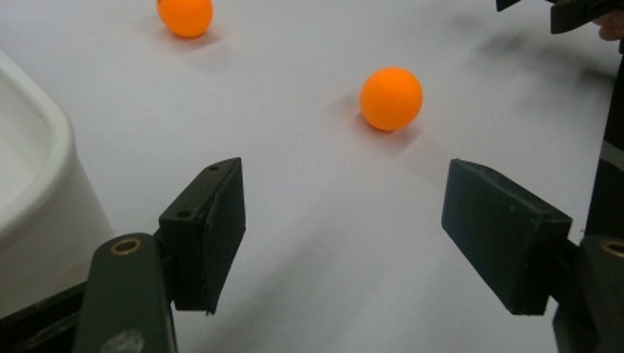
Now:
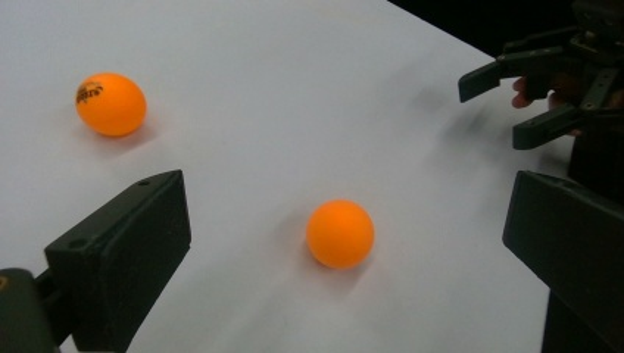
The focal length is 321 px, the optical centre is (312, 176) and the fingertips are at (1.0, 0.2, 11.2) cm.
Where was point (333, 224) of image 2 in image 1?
[386, 84]
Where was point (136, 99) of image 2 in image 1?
[204, 3]
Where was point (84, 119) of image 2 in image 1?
[163, 19]
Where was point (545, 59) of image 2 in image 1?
out of view
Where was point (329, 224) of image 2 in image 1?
[381, 88]
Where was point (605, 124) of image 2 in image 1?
out of view
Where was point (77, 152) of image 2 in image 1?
[157, 48]
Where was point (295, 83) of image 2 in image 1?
[338, 9]
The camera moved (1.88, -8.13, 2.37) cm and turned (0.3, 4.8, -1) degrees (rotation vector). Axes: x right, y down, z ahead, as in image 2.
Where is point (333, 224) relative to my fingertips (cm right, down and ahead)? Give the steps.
Same point in image 1: (386, 84)
Lens distortion: small
Without the rotation = (386, 84) rotated by (-0.3, -4.8, 1) degrees = (360, 88)
Parallax in y = 88 - 224 = -136 px
Pixels from centre = 88 - 176 = -88 px
Depth = (focal length · move down - pixels from centre · move ahead) / parallax = (321 · (-8.13) - (-88) · 2.37) / (-136) = (-2609.73 - (-208.56)) / (-136) = -2401.17 / (-136) = 17.7 cm
Right of the camera = (x - centre x) · depth / focal length = (333 - 312) · 17.7 / 321 = 1.2 cm
Down from the camera = (y - centre y) · depth / focal length = (224 - 176) · 17.7 / 321 = 2.6 cm
From the fingertips = (right, down, depth) - fingertips = (1.2, 2.6, 17.7) - (1.0, 0.2, 11.2) = (0.2, 2.4, 6.5) cm
If I closed now, would that point be between the fingertips? no
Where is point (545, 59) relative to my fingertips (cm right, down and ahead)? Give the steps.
Same point in image 1: out of view, so can't triangulate
Depth by eye ≈ 26.6 cm
Right of the camera ≈ 19.6 cm
Down from the camera ≈ -9.9 cm
From the fingertips = (right, down, depth) - fingertips = (19.6, -9.9, 26.6) - (1.0, 0.2, 11.2) = (18.6, -10.1, 15.4) cm
If I closed now, would that point be between the fingertips? no
